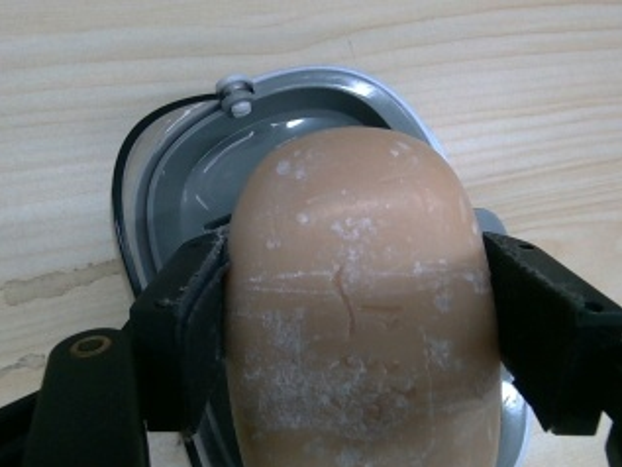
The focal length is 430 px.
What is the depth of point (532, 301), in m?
0.077
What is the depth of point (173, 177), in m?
0.131
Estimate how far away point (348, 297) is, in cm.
7.6
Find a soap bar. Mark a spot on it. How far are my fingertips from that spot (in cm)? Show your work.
Where the fingertips would meet: at (356, 260), depth ≈ 11.2 cm
Soap bar: at (362, 356), depth ≈ 7.4 cm
Ahead = object depth - fingertip depth = 7.4 - 11.2 = -3.8 cm
Right of the fingertips ≈ -0.3 cm
Down from the fingertips ≈ 1.5 cm
Straight-line distance = √(ahead² + right² + down²) = √((-3.8)² + (-0.3)² + 1.5²) = 4.1 cm
